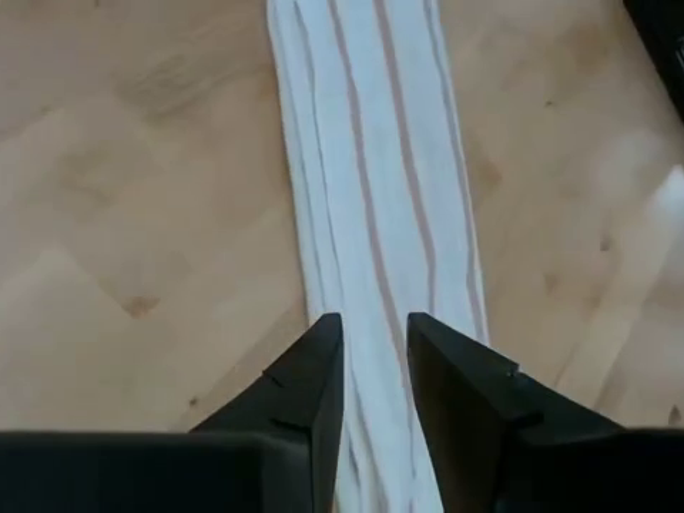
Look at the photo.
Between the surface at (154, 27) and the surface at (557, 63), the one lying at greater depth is the surface at (557, 63).
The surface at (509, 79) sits 0.36 meters from the camera.
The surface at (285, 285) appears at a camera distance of 0.24 meters.
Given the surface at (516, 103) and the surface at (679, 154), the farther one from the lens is the surface at (679, 154).
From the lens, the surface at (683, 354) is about 0.45 meters away.
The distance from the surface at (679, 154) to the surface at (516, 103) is 0.25 meters.
